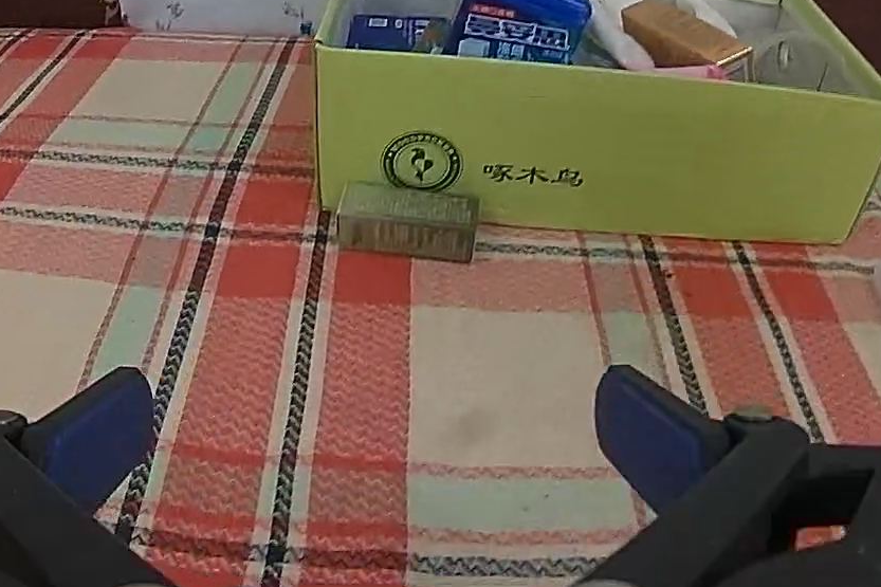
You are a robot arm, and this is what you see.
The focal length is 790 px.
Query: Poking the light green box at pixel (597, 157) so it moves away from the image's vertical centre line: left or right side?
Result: left
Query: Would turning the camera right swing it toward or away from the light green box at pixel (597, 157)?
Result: toward
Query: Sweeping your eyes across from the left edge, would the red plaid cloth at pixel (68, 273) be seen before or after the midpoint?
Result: before
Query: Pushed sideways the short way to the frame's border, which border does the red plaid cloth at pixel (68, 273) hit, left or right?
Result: left
